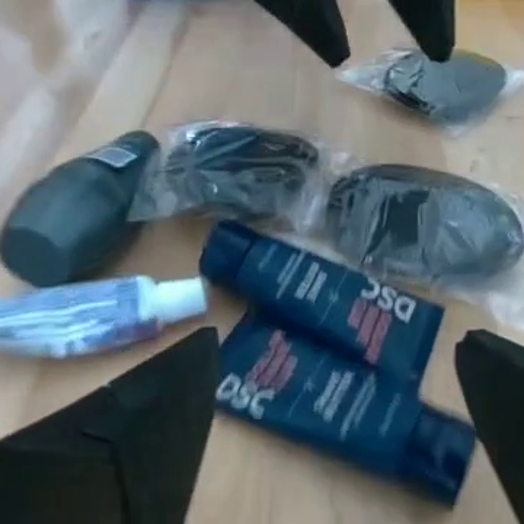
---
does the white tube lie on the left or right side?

left

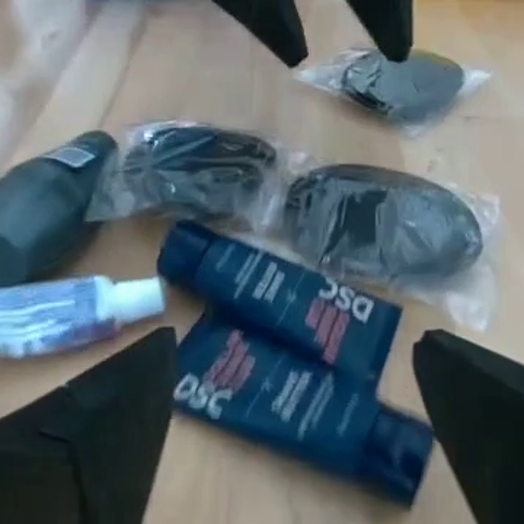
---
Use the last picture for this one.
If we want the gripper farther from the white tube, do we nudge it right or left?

right

